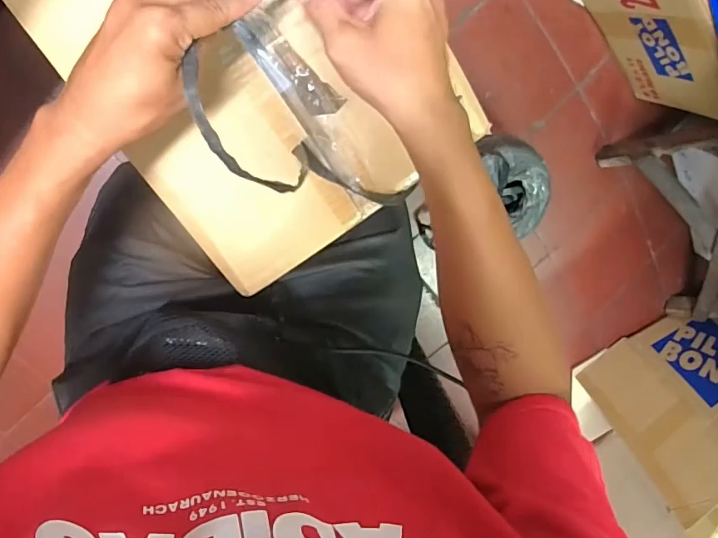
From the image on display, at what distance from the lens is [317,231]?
474 mm

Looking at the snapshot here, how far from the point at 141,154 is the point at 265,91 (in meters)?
0.126

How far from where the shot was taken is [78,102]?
24.2 centimetres

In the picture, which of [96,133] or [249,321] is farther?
[249,321]

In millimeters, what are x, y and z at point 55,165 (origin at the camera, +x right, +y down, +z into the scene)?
(-168, -59, 245)

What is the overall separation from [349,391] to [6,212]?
36.1 cm

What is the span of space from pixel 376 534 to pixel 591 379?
866mm

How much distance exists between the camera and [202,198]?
0.436 metres

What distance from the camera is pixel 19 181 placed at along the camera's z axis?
0.791 ft

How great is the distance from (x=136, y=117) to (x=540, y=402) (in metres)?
0.313

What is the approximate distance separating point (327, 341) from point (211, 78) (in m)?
0.269

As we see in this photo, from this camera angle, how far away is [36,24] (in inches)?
13.40

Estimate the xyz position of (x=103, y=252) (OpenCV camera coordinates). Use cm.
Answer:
(-27.0, -1.6, 49.4)

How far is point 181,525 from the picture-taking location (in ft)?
0.749

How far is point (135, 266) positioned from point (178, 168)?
0.133 meters

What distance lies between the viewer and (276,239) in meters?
0.465

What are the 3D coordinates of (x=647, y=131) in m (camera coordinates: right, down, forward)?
(0.498, -0.213, 0.733)

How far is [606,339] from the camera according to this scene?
3.264 feet

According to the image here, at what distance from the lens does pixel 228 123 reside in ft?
1.350
